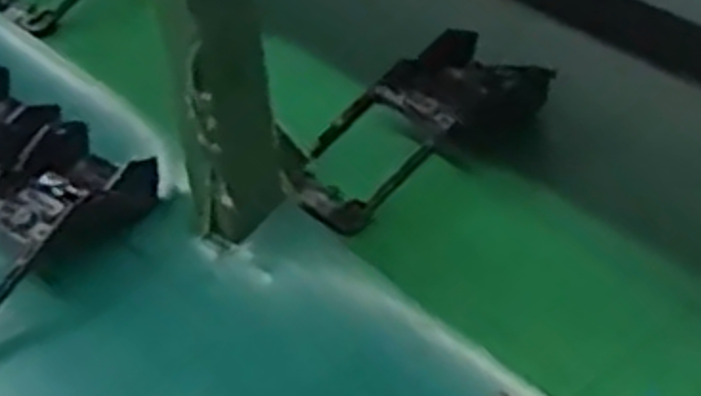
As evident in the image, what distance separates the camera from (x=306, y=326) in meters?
0.666

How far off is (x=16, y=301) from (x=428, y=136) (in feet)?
0.868

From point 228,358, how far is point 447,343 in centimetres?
12.4

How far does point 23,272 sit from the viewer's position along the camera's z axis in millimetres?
684

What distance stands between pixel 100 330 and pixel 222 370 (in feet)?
0.259

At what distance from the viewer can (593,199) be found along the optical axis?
0.732m

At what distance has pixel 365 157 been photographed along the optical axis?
758 mm

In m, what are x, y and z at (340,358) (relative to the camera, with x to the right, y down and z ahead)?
(-0.005, 0.087, 0.650)

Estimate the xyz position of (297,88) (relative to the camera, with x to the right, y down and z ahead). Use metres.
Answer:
(-0.044, -0.089, 0.987)

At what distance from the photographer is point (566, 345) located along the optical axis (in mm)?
650

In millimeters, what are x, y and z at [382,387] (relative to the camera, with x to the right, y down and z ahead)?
(17, 100, 633)

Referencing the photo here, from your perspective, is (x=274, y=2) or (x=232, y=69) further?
(x=274, y=2)

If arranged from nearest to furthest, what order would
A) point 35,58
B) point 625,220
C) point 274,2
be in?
1. point 625,220
2. point 35,58
3. point 274,2

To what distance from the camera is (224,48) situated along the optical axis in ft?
2.110

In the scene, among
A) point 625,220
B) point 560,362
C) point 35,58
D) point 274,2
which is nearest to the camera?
point 560,362

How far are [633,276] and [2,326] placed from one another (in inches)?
14.09

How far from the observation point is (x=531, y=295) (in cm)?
68.0

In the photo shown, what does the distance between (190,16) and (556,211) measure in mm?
256

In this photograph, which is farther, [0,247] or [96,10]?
[96,10]

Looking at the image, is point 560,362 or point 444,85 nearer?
point 560,362

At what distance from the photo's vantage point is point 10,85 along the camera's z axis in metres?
0.832

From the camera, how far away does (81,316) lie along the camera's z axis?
0.693 metres

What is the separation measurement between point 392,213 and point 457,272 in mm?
60
